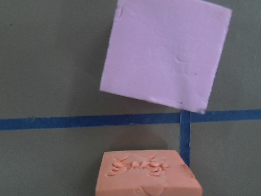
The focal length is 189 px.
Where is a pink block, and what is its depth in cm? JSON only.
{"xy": [165, 55], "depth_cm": 10.3}
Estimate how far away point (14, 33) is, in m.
0.149
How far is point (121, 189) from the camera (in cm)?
10.5
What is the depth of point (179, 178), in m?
0.114
